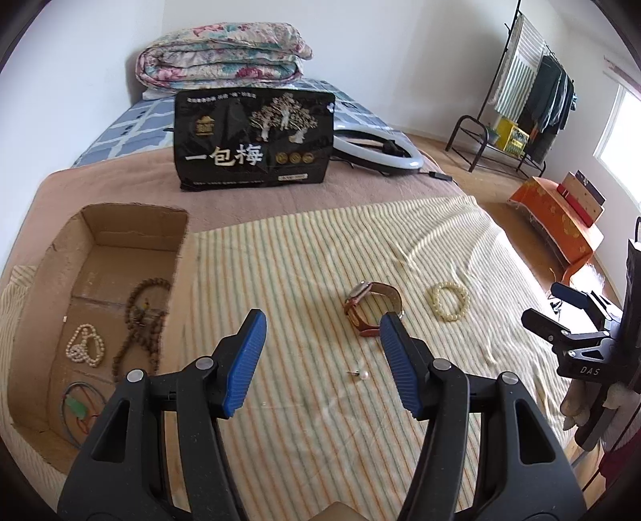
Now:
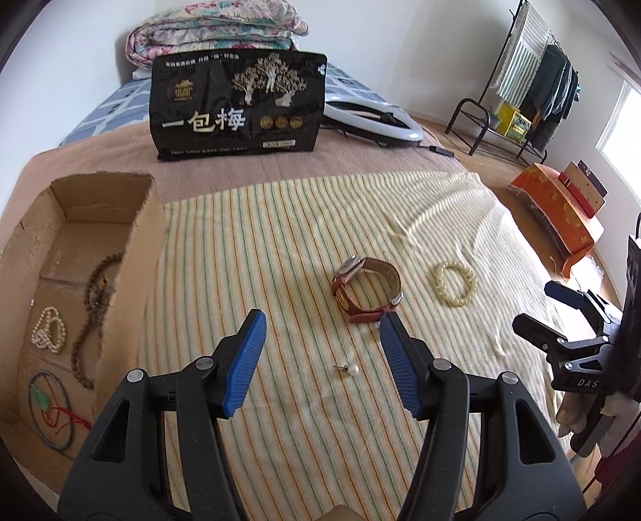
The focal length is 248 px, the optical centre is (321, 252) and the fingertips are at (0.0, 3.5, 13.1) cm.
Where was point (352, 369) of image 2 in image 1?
[363, 374]
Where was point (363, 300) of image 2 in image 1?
[370, 318]
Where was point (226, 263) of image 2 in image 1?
[254, 288]
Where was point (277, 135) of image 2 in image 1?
[291, 169]
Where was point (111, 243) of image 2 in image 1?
[147, 268]
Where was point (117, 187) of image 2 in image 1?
[152, 218]
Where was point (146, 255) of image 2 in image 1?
[184, 281]
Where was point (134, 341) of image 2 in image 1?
[175, 357]
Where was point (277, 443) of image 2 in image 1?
[302, 436]
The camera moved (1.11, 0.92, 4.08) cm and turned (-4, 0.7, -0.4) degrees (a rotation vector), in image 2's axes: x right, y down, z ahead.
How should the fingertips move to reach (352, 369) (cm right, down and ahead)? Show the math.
Same point in image 1: (363, 374)
Lens distortion: too large to triangulate
Estimated depth ≈ 16.8 cm
Right of the camera ≈ 2.3 cm
Down from the camera ≈ 8.6 cm
Offset = (right, down, depth) - fingertips = (2.3, 8.6, 16.8) - (0.0, 3.5, 13.1) = (2.3, 5.1, 3.7) cm
Between the fingers? no
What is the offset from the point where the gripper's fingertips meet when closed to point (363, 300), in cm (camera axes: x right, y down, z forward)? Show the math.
Same point in image 1: (370, 318)
Lens distortion: small
Corrected for the turn = (370, 318) rotated by (4, -0.7, 0.4) degrees = (366, 300)
Parallax in x = 366 - 363 = 3 px, too small to triangulate
Estimated depth ≈ 20.9 cm
Right of the camera = (x - centre x) * depth / focal length = (363 - 321) * 20.9 / 248 = 3.5 cm
Down from the camera = (y - centre y) * depth / focal length = (300 - 252) * 20.9 / 248 = 4.0 cm
Offset = (right, down, depth) - fingertips = (3.5, 4.0, 20.9) - (0.0, 3.5, 13.1) = (3.5, 0.5, 7.8) cm
Between the fingers? no
